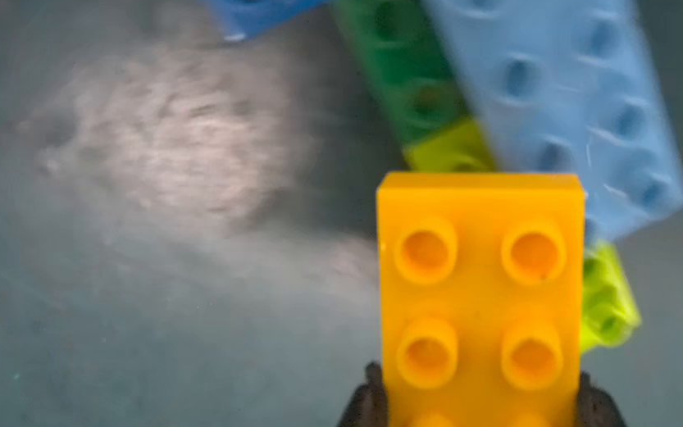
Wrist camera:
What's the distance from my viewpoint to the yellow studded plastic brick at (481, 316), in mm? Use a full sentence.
From where the picture was taken, the yellow studded plastic brick at (481, 316) is about 85 mm away.
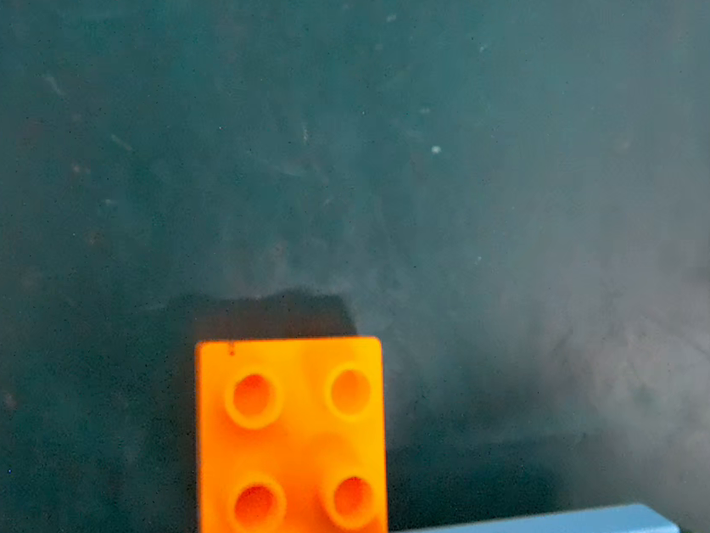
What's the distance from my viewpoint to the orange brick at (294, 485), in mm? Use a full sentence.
From where the picture was taken, the orange brick at (294, 485) is about 87 mm away.
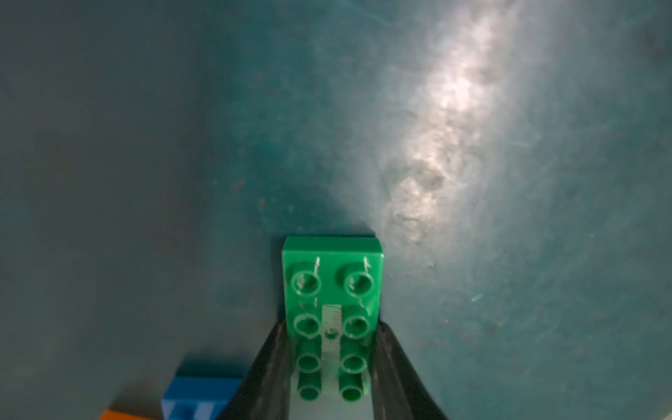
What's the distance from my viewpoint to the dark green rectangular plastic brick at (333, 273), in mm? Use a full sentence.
From where the picture was taken, the dark green rectangular plastic brick at (333, 273) is about 74 mm away.
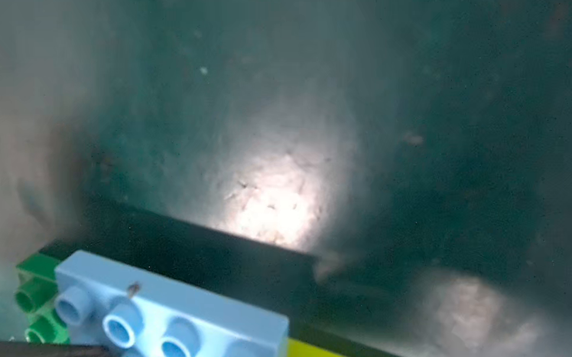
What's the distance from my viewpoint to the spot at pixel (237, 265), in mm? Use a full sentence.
From where the picture was taken, the spot at pixel (237, 265) is about 110 mm away.
